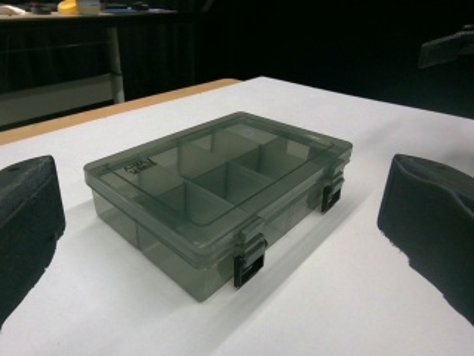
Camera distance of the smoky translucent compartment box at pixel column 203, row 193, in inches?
9.1
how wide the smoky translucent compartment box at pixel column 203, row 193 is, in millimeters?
196
